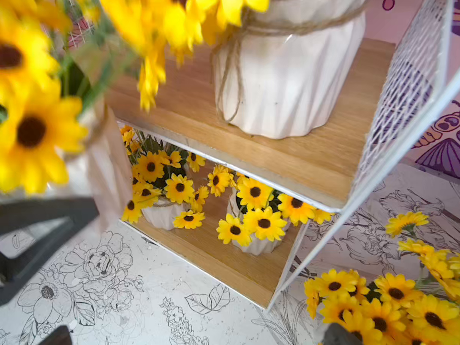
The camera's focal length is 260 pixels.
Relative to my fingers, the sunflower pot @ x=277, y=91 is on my right.
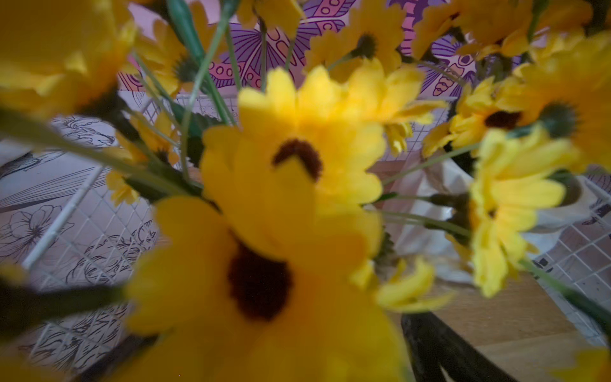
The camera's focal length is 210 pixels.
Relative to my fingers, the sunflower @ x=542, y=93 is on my right.
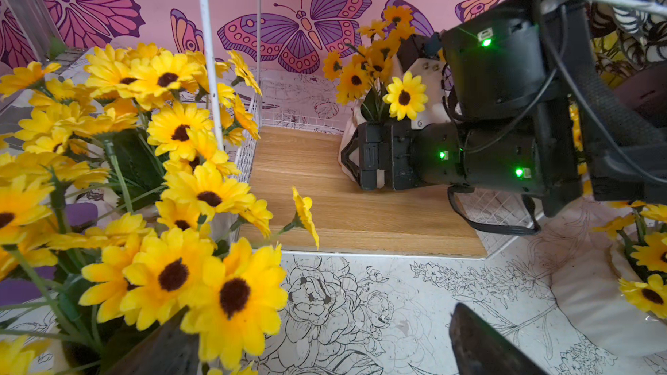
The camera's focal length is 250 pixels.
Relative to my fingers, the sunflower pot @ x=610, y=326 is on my right.
